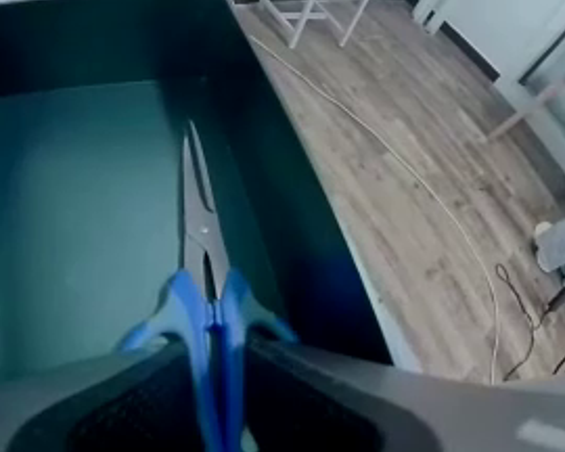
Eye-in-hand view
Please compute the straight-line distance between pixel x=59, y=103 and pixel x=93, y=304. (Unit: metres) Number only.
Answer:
0.105
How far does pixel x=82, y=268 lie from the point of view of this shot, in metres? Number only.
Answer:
0.110
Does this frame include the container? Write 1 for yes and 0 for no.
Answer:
1
